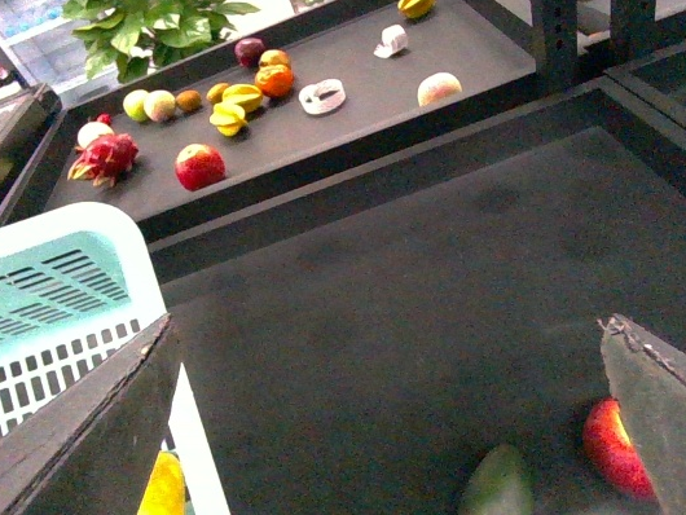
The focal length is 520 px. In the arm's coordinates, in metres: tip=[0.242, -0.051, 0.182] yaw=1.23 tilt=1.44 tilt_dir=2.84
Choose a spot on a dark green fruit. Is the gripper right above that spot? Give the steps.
Dark green fruit: at (496, 487)
Spot straight below the gripper: below the image
Offset right in the image ≈ 0.000 m
Offset up in the image ≈ 0.128 m
Image right, in the arm's axes = (cos(yaw), sin(yaw)) = (cos(1.23), sin(1.23)) = (0.334, 0.942)
Image up, in the arm's axes = (-sin(yaw), cos(yaw)) = (-0.942, 0.334)
Move = offset right × image right + offset up × image up = 0.000 × (0.334, 0.942) + 0.128 × (-0.942, 0.334) = (-0.121, 0.043) m
New position = tip + move = (0.242, -0.051) + (-0.121, 0.043) = (0.121, -0.008) m
Distance to move = √((-0.121)² + 0.043²) = 0.128 m
Lined up (within 0.02 m)? 0.128 ≥ 0.02, so no
